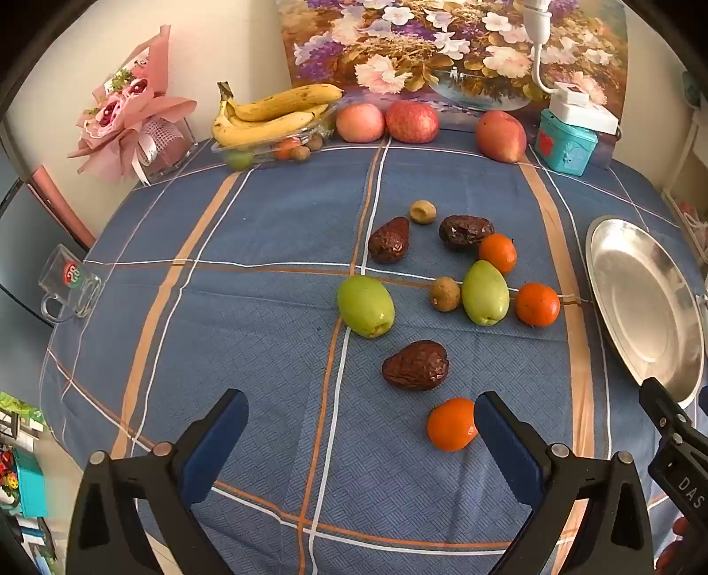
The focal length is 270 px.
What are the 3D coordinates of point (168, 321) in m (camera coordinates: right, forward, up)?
(-0.201, 0.237, -0.011)

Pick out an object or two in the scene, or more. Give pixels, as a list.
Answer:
- empty steel plate (646, 301)
- teal box (564, 144)
- glass mug (71, 288)
- clear tray (264, 150)

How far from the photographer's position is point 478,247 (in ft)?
0.749

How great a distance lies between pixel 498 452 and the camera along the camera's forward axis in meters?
0.079

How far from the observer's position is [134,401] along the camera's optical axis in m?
0.198

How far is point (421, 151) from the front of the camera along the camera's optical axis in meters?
0.310

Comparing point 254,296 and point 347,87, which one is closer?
point 254,296

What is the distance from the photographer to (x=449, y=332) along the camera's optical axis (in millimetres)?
197

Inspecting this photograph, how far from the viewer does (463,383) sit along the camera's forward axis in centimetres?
17.9

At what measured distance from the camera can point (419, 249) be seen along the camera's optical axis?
9.32 inches

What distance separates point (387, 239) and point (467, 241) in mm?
69

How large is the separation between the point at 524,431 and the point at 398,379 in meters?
0.103

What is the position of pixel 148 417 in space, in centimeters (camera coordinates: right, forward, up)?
(-20.4, 18.9, -10.3)

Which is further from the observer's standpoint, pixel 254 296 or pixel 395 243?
pixel 254 296

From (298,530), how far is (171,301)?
10.03 inches

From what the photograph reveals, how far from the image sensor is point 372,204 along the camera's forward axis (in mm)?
270

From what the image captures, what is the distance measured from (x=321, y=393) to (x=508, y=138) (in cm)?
35.8

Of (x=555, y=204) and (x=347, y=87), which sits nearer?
(x=555, y=204)
